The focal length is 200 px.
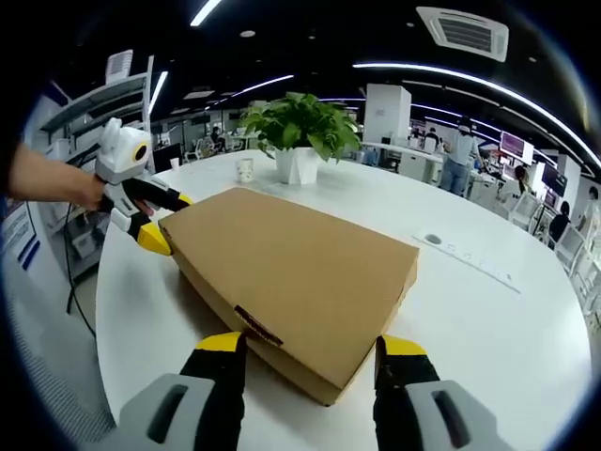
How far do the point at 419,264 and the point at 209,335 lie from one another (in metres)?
0.328

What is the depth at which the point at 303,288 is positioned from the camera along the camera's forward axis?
125mm

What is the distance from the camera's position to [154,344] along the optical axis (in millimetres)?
159

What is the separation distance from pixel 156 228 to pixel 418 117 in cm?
706.9

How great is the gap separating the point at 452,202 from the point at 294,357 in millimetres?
801

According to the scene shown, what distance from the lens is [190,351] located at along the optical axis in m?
0.163

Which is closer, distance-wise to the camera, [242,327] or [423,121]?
[242,327]

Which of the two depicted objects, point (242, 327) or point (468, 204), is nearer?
point (242, 327)

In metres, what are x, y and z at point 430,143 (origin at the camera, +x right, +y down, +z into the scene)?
(3.026, -2.518, 3.808)

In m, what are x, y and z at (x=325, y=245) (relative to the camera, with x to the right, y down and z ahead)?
(0.013, 0.001, 0.166)

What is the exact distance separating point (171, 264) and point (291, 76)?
18.935ft

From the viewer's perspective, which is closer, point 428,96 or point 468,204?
point 468,204

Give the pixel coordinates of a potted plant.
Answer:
(300, 132)

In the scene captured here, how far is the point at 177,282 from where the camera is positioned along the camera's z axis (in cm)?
24.9

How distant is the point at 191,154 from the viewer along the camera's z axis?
3.900 meters

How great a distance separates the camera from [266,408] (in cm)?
12.7

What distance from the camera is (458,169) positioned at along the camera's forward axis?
1.853m

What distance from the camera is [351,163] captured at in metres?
1.053

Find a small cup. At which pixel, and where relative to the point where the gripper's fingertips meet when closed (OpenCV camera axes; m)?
(245, 168), offset (-0.235, -0.319, 0.507)
